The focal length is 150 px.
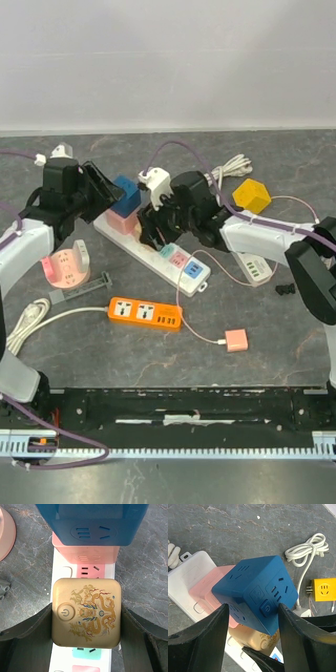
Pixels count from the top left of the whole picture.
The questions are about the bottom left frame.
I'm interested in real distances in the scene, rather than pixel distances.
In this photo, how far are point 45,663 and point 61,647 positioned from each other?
0.072 metres

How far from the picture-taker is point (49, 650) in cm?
12.1

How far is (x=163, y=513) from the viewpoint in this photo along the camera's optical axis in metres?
0.206

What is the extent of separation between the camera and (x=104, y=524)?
8.8cm

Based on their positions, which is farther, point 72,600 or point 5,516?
point 5,516

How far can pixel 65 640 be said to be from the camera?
0.392ft

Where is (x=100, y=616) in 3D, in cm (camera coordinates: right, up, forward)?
(1.3, -2.2, 11.8)

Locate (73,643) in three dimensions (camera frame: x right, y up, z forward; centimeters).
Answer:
(-0.8, -4.3, 11.9)

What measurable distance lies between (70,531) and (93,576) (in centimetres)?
8.4

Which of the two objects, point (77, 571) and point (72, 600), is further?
point (77, 571)

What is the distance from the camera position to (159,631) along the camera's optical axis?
0.258 ft

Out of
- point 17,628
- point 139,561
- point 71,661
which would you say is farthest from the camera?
point 139,561

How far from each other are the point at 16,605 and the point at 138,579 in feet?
0.590

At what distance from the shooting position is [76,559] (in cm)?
16.6

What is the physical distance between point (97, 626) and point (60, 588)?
42 mm

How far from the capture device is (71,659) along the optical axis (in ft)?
0.578

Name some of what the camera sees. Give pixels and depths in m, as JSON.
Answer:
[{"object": "gold plug", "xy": [86, 612], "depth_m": 0.119}, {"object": "pink adapter", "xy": [84, 555], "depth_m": 0.150}]

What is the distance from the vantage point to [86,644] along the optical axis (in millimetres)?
117
